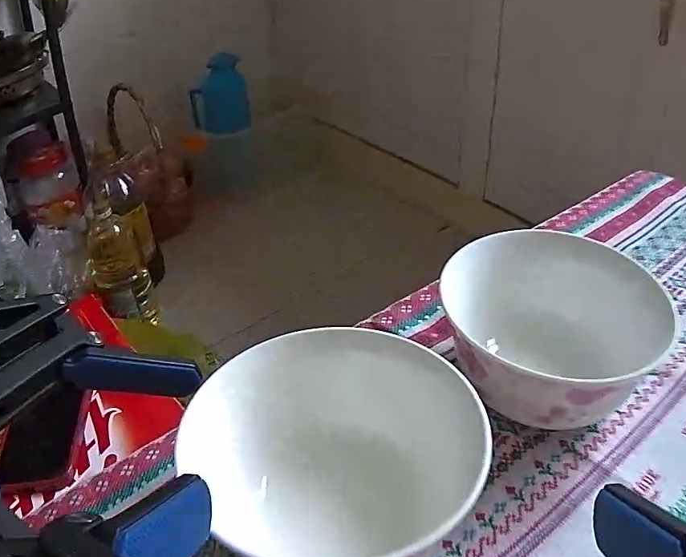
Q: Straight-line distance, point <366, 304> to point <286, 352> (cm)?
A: 99.0 centimetres
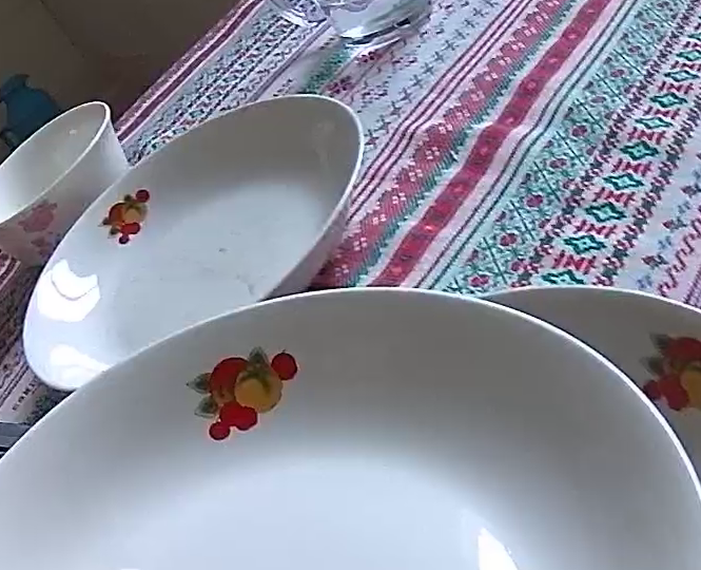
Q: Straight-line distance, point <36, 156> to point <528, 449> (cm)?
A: 43.2 centimetres
